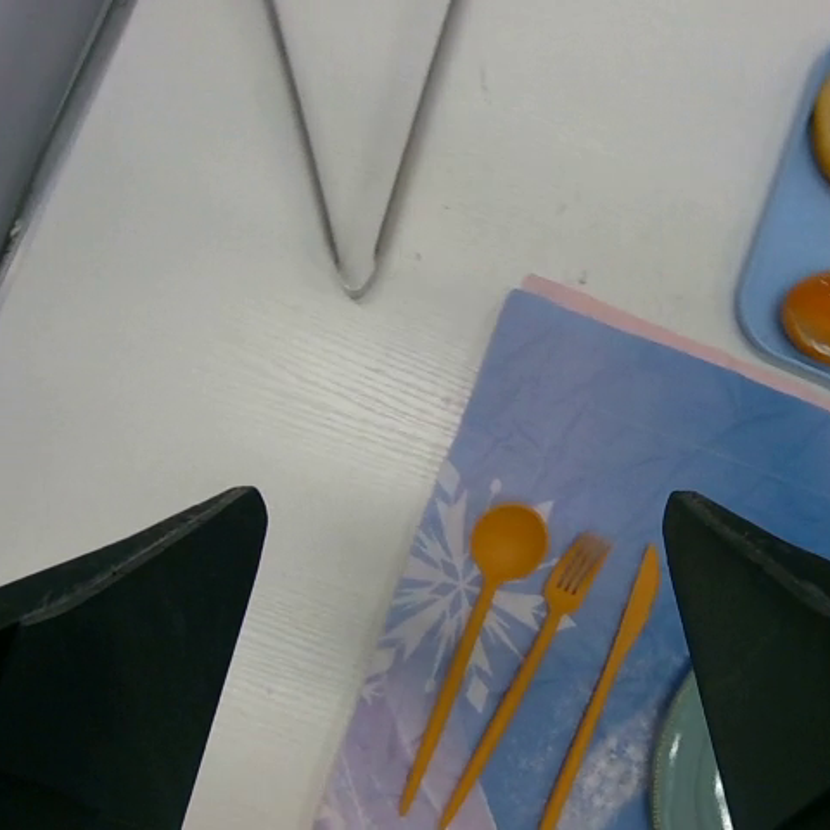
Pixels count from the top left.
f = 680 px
With respect to the gripper tips, the lateral displacement of the blue tray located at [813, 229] is 203 mm to the right.
To reach the green plate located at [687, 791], the hand has to go right.
Distance from the claw tips to the fork is estimated at 242 mm.
The left/right displacement of the orange spoon located at [509, 540] relative to the tool tip is 16 mm to the right.
The remaining forward travel before the fingers are even with the orange spoon located at [509, 540] is 103 mm.
Along where the gripper points, the separation between its tips and the blue tray is 275 mm.
